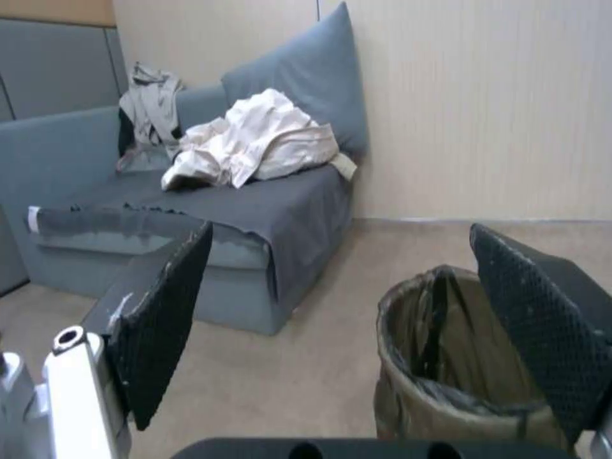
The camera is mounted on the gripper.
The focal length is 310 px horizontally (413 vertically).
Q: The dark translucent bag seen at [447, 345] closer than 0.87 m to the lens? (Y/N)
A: Y.
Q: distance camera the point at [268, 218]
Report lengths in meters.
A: 0.840
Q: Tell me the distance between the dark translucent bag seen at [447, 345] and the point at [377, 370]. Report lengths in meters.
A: 0.253
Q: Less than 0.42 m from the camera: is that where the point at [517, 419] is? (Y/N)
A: Y.
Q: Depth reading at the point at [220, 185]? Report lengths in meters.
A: 1.148
